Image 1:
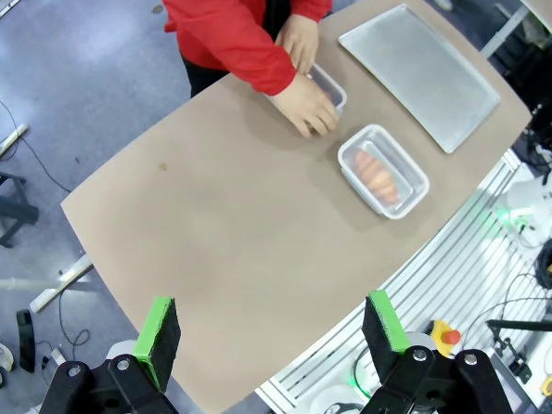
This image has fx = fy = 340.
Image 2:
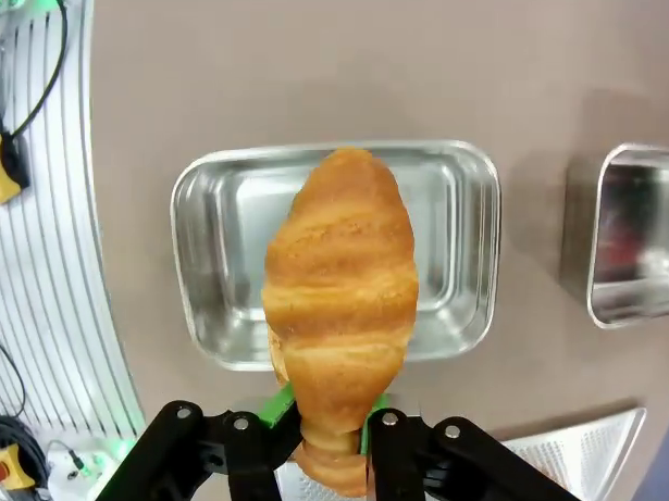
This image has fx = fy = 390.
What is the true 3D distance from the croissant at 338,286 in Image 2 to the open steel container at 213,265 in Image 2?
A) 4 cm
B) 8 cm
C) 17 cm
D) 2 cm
C) 17 cm
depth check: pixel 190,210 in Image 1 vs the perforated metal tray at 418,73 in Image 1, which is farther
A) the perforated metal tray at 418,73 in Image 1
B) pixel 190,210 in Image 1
A) the perforated metal tray at 418,73 in Image 1
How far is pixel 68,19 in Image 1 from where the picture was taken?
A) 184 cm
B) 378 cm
A) 184 cm
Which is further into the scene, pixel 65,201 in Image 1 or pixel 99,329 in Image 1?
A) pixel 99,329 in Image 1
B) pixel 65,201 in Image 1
A) pixel 99,329 in Image 1
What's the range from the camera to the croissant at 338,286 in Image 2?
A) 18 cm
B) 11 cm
B) 11 cm
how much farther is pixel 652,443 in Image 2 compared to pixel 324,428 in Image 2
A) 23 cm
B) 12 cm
A) 23 cm
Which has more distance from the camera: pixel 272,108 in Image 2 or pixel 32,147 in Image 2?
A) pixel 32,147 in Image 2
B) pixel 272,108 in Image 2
A) pixel 32,147 in Image 2
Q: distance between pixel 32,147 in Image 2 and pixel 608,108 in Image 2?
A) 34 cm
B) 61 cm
B) 61 cm
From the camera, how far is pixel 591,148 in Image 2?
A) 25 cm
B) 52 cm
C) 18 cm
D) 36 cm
A) 25 cm
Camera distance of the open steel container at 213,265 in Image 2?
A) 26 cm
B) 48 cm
A) 26 cm
